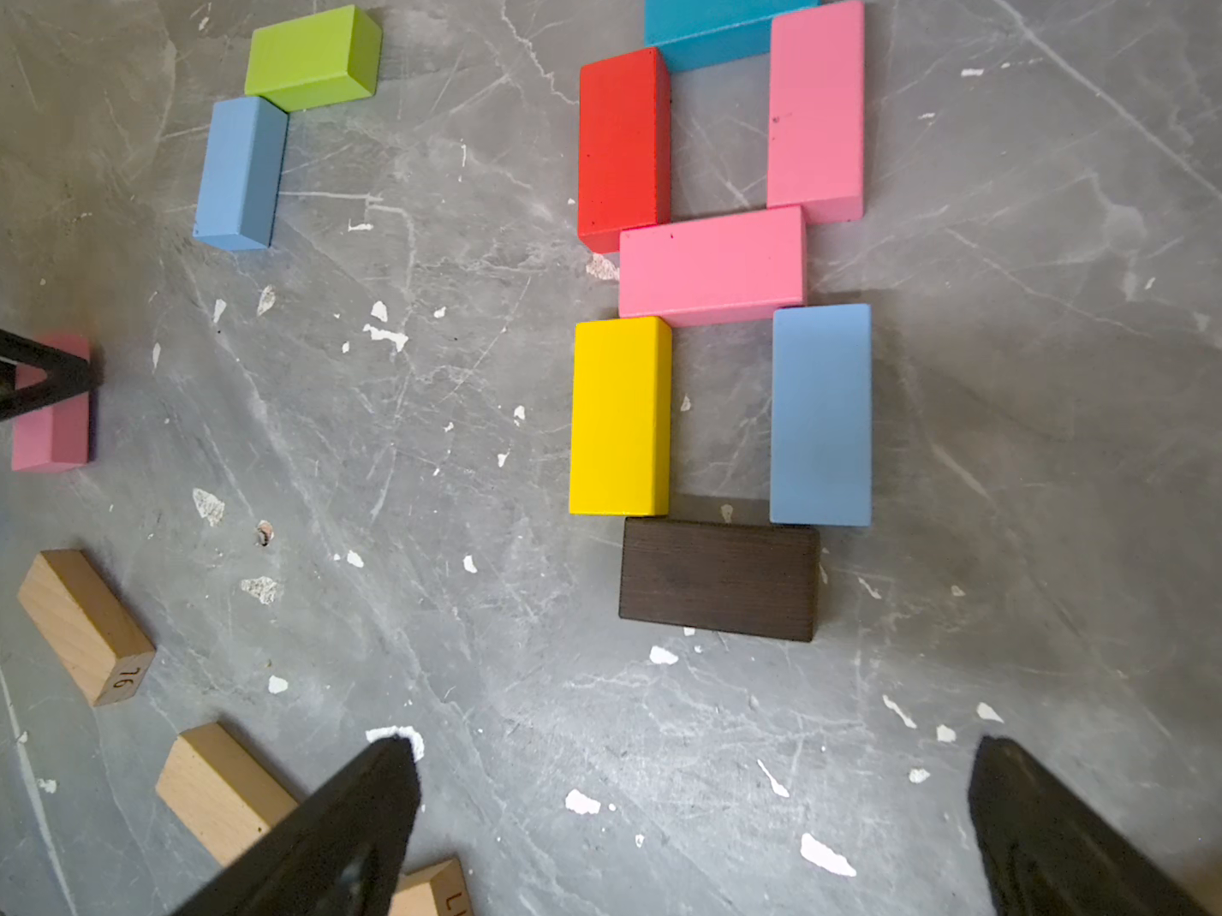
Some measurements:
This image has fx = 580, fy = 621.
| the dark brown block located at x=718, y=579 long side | 6 cm |
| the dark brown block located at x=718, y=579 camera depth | 17 cm |
